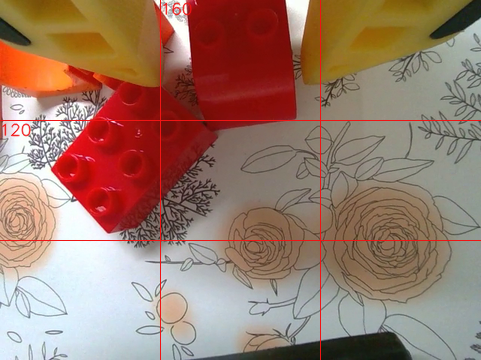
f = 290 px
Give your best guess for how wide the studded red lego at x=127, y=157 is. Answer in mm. 46 millimeters.
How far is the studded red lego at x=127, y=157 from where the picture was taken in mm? 91 millimeters.
